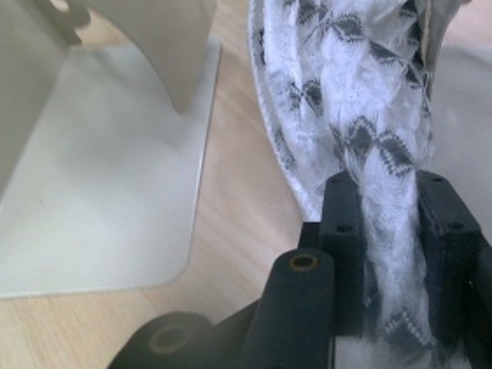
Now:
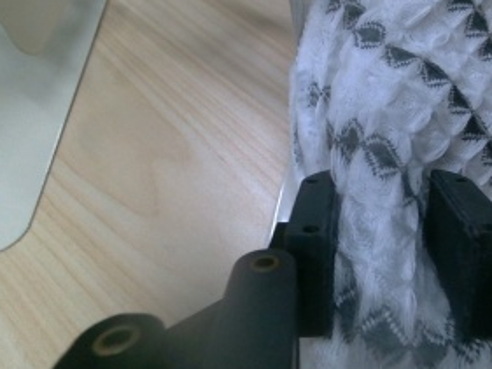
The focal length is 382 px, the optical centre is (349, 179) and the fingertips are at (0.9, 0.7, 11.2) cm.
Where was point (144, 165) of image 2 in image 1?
[274, 205]
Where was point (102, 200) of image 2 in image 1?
[244, 238]
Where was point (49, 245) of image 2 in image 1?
[207, 279]
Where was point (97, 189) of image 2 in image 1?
[238, 228]
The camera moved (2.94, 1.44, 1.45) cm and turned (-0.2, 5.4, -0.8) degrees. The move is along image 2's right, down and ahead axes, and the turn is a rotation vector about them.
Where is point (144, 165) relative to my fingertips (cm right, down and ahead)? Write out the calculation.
Same point in image 1: (274, 205)
Lens distortion: small
With the camera's turn undone = (274, 205) rotated by (0.2, -5.4, 0.8) degrees = (235, 203)
Shift in x = 235 - 144 = 91 px
Pixels from centre = 235 - 349 = -114 px
Depth = (focal length * move right - pixels from centre * move ahead) / shift = (382 * 2.94 - (-114) * 1.45) / 91 = (1123.08 - (-165.3)) / 91 = 1288.38 / 91 = 14.2 cm
Right of the camera = (x - centre x) * depth / focal length = (144 - 349) * 14.2 / 382 = -7.6 cm
Down from the camera = (y - centre y) * depth / focal length = (165 - 179) * 14.2 / 382 = -0.5 cm
Offset = (right, down, depth) - fingertips = (-7.6, -0.5, 14.2) - (0.9, 0.7, 11.2) = (-8.5, -1.2, 3.0) cm
Would the fingertips close on that exact spot? no
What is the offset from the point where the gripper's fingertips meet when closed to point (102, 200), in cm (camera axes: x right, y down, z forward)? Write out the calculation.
Same point in image 1: (244, 238)
Lens distortion: small
With the camera's turn undone = (244, 238) rotated by (0.2, -5.4, 0.8) degrees = (203, 237)
Shift in x = 203 - 102 = 101 px
Pixels from centre = 203 - 349 = -146 px
Depth = (focal length * move right - pixels from centre * move ahead) / shift = (382 * 2.94 - (-146) * 1.45) / 101 = (1123.08 - (-211.7)) / 101 = 1334.78 / 101 = 13.2 cm
Right of the camera = (x - centre x) * depth / focal length = (102 - 349) * 13.2 / 382 = -8.5 cm
Down from the camera = (y - centre y) * depth / focal length = (200 - 179) * 13.2 / 382 = 0.7 cm
Offset = (right, down, depth) - fingertips = (-8.5, 0.7, 13.2) - (0.9, 0.7, 11.2) = (-9.4, 0.0, 2.0) cm
Would the fingertips close on that exact spot? no
